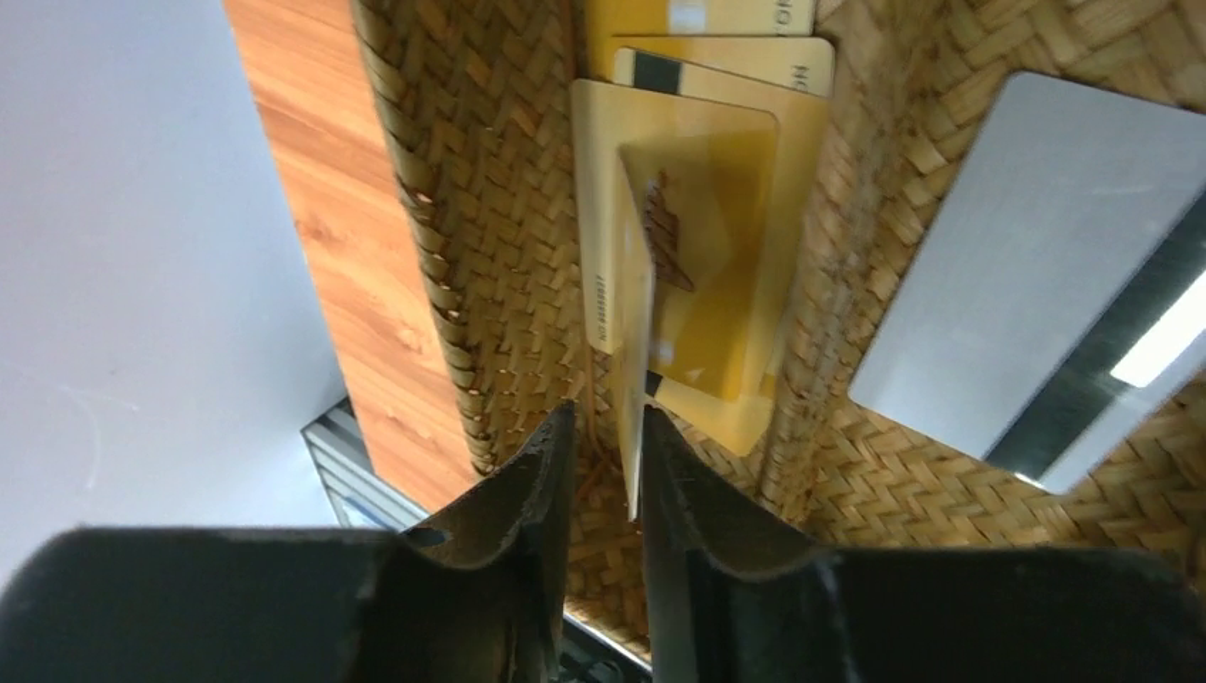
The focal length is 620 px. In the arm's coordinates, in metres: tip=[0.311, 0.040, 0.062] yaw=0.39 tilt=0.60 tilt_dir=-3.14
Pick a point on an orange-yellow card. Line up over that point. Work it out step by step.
Orange-yellow card: at (683, 271)
Where the gripper would land: (689, 330)
Gap right in the image ~ -0.003 m
Gap up in the image ~ 0.020 m
Image right, in the arm's axes = (cos(yaw), sin(yaw)) = (cos(0.39), sin(0.39)) = (0.925, 0.380)
Image up, in the arm's axes = (-sin(yaw), cos(yaw)) = (-0.380, 0.925)
Move = gap right * image right + gap up * image up = -0.003 * (0.925, 0.380) + 0.020 * (-0.380, 0.925) = (-0.010, 0.017) m
New position = tip + move = (0.311, 0.040) + (-0.010, 0.017) = (0.301, 0.057) m
Distance to move = sqrt((-0.010)**2 + 0.017**2) = 0.01972 m
Lined up to begin with (within 0.02 m)? 0.01972 < 0.02, so yes
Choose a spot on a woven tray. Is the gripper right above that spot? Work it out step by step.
Woven tray: at (470, 214)
Where the gripper would land: (689, 330)
Gap right in the image ~ -0.040 m
Gap up in the image ~ 0.042 m
Image right, in the arm's axes = (cos(yaw), sin(yaw)) = (cos(0.39), sin(0.39)) = (0.925, 0.380)
Image up, in the arm's axes = (-sin(yaw), cos(yaw)) = (-0.380, 0.925)
Move = gap right * image right + gap up * image up = -0.040 * (0.925, 0.380) + 0.042 * (-0.380, 0.925) = (-0.053, 0.024) m
New position = tip + move = (0.311, 0.040) + (-0.053, 0.024) = (0.258, 0.064) m
Distance to move = sqrt((-0.053)**2 + 0.024**2) = 0.058 m
Lined up (within 0.02 m)? 0.058 >= 0.02, so no
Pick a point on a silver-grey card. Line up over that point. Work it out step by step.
Silver-grey card: at (1038, 313)
Where the gripper would land: (689, 330)
Gap right in the image ~ 0.077 m
Gap up in the image ~ 0.034 m
Image right, in the arm's axes = (cos(yaw), sin(yaw)) = (cos(0.39), sin(0.39)) = (0.925, 0.380)
Image up, in the arm's axes = (-sin(yaw), cos(yaw)) = (-0.380, 0.925)
Move = gap right * image right + gap up * image up = 0.077 * (0.925, 0.380) + 0.034 * (-0.380, 0.925) = (0.058, 0.061) m
New position = tip + move = (0.311, 0.040) + (0.058, 0.061) = (0.369, 0.101) m
Distance to move = sqrt(0.058**2 + 0.061**2) = 0.084 m
Lined up to begin with (within 0.02 m)? 0.084 >= 0.02, so no
